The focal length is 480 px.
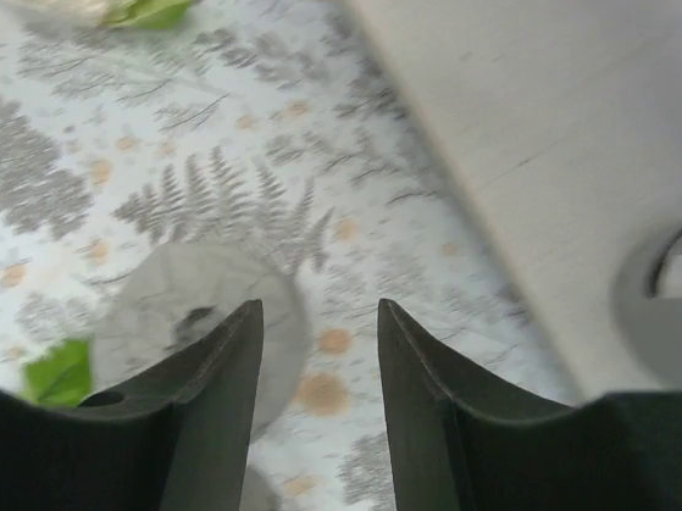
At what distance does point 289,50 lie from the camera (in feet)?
1.163

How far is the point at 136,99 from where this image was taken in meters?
0.345

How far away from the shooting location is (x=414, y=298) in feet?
1.156

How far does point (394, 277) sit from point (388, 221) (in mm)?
41

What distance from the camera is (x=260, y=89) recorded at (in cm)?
35.2

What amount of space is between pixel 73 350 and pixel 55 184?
0.422 ft

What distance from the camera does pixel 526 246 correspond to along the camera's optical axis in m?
0.293

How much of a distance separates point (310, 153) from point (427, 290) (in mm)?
133

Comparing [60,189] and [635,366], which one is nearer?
[635,366]

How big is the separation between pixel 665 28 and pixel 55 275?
441 millimetres

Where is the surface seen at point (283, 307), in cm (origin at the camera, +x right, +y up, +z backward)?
(-2.9, -2.6, -23.9)

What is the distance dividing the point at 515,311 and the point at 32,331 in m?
0.350

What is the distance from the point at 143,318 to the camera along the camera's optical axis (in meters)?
0.229

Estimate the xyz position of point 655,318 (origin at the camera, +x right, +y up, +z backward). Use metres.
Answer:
(0.191, -0.038, -0.295)

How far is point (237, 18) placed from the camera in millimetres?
353

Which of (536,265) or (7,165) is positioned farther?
(7,165)

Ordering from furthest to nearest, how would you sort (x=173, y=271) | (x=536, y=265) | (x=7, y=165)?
1. (x=7, y=165)
2. (x=536, y=265)
3. (x=173, y=271)

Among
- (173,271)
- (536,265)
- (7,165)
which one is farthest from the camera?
(7,165)

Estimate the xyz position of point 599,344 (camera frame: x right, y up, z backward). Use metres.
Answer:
(0.155, -0.053, -0.293)

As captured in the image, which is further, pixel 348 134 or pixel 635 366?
pixel 348 134

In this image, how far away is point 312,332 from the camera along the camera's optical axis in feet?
1.135

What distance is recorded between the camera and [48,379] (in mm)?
295

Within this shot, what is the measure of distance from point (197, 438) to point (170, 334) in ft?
0.560
